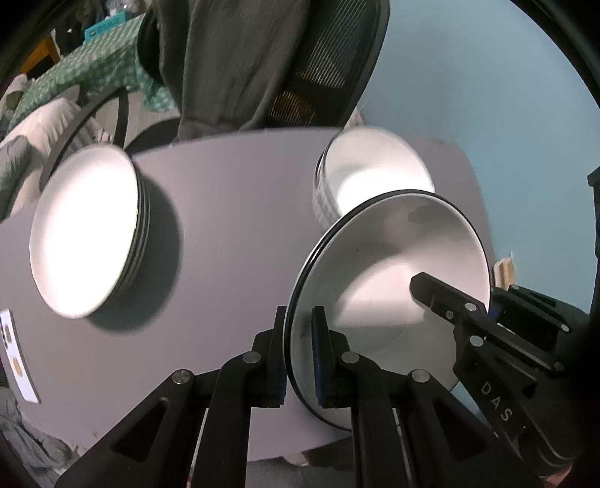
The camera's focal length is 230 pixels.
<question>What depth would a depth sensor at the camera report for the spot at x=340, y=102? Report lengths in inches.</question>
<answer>11.2</answer>
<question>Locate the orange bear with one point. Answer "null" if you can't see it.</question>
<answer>null</answer>
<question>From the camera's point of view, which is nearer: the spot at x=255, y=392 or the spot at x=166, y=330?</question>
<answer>spot at x=255, y=392</answer>
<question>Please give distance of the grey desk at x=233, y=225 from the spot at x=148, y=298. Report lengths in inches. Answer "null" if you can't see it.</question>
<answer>4.3</answer>
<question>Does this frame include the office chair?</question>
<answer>Yes</answer>
